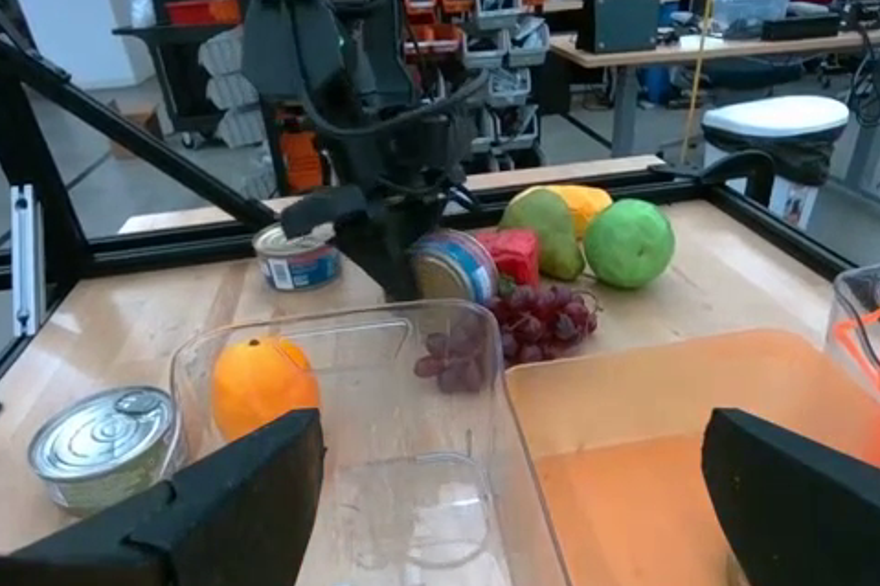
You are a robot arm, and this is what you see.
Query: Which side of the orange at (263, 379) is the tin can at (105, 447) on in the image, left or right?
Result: left
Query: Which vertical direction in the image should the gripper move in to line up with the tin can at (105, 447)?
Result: down
